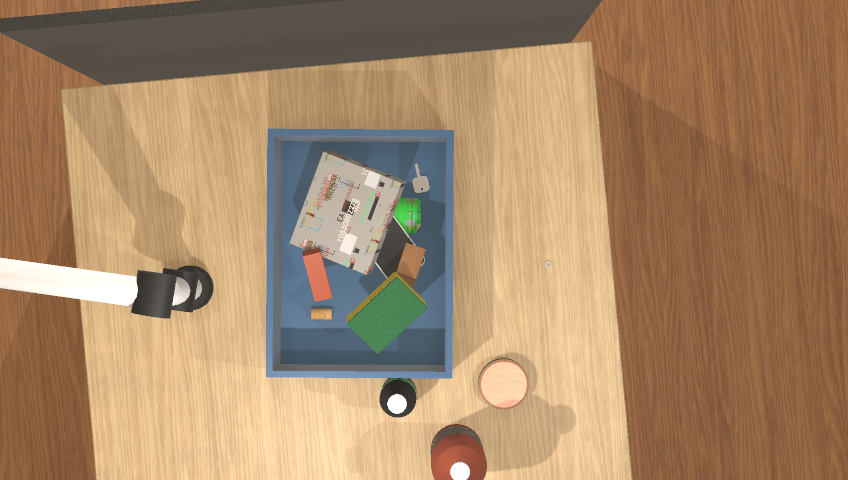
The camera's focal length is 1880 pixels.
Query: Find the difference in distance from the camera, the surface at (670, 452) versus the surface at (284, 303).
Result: 75 centimeters
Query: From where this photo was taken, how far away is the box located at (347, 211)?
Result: 304 centimeters
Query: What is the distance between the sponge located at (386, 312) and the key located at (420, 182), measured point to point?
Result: 27 centimeters
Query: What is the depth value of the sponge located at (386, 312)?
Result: 303 centimeters
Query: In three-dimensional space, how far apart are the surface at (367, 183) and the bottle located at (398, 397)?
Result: 35 centimeters
